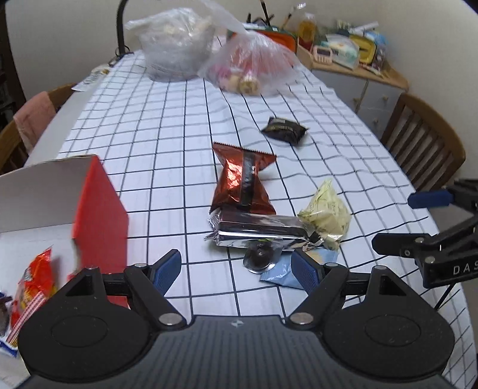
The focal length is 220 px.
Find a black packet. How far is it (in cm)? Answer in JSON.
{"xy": [284, 130], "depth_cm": 36.9}
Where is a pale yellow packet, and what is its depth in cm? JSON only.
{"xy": [327, 214], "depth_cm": 23.7}
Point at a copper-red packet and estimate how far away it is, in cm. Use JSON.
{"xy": [240, 182], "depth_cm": 26.1}
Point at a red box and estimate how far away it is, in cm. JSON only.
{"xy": [100, 215], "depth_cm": 17.8}
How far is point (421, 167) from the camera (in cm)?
76.0
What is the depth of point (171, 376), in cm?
3.8
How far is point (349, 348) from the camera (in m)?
0.042
